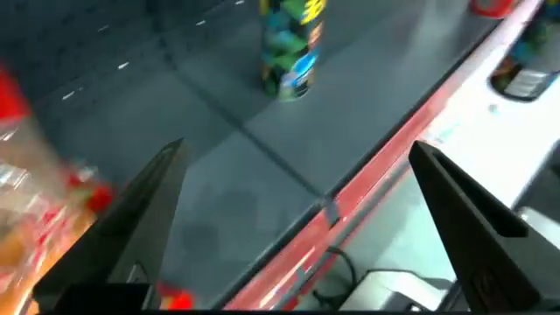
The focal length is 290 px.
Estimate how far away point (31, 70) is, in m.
0.293
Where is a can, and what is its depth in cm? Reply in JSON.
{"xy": [292, 17], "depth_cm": 28.6}
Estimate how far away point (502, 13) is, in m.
0.479
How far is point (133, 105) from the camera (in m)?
0.378
